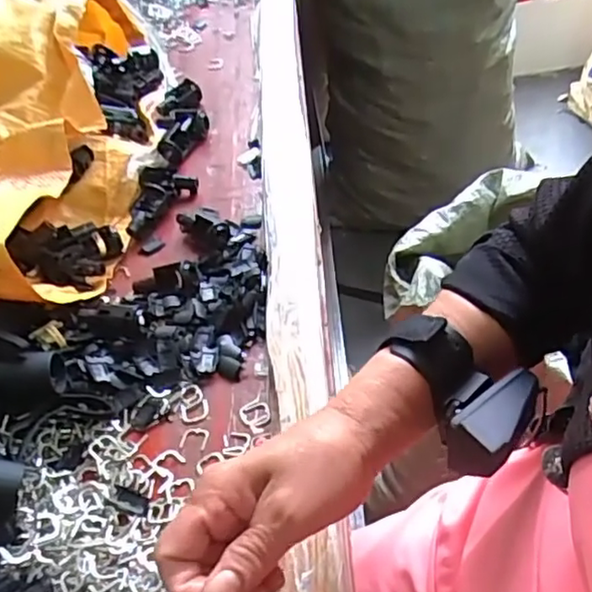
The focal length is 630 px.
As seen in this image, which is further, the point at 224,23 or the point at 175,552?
the point at 224,23

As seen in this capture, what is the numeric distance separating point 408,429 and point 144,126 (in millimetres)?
513

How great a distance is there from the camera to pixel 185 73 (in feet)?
2.650

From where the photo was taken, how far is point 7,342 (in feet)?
1.498

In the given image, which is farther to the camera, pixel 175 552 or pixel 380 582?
pixel 380 582

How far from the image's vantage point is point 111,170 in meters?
0.643

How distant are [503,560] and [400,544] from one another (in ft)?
0.514

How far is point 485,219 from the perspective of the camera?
2.598 feet

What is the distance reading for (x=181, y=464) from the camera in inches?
17.39

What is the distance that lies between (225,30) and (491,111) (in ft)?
2.000

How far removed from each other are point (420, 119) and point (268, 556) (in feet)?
3.551

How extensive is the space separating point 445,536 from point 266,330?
0.208m

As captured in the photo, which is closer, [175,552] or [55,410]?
[175,552]

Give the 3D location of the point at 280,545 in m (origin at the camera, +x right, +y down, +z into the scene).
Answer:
(-0.006, 0.109, 0.266)

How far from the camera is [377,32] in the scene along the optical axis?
3.703 feet

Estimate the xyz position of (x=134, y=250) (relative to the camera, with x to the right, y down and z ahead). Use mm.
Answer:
(-143, -38, 609)

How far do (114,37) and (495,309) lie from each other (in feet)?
2.138

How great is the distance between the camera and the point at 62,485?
44.3 cm

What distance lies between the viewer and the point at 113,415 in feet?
1.556

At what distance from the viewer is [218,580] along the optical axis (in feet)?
0.861

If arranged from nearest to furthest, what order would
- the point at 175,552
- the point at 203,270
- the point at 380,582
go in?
the point at 175,552
the point at 380,582
the point at 203,270

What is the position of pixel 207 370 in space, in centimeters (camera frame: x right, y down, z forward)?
(-6.5, 5.9, 49.1)

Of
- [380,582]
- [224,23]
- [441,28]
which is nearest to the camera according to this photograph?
[380,582]
